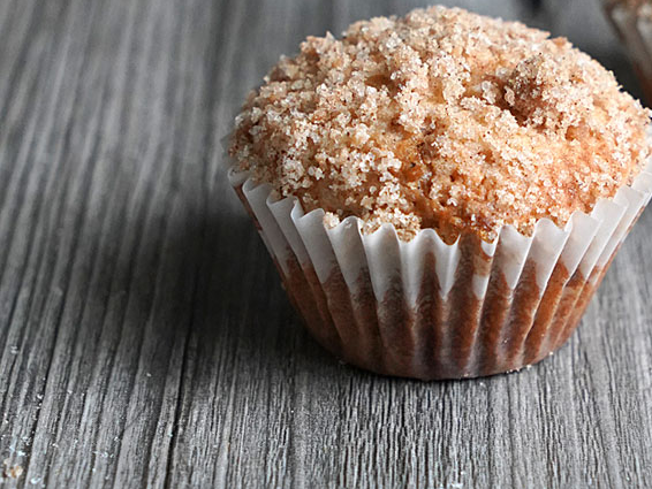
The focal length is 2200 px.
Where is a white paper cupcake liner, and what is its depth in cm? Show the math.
Location: (441, 281)
Opposite edges: (285, 284), (601, 274)
Apparent span = √((601 - 285)² + (284 - 274)²) = 316 px
Real span ≈ 3.7 cm
Distance = focal length × real span / apparent span = 2200 × 3.7 / 316 = 25.8 cm
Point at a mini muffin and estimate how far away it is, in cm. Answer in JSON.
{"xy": [441, 189], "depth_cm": 24.6}
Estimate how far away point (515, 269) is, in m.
0.248
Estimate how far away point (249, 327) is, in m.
0.271
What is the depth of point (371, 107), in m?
0.255
